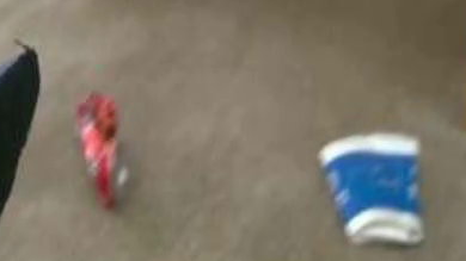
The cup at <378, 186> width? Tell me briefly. Looks like 3.7 inches.
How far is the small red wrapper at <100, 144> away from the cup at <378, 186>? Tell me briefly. The distance is about 12.3 inches.
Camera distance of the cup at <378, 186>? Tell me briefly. 24.2 inches from the camera.
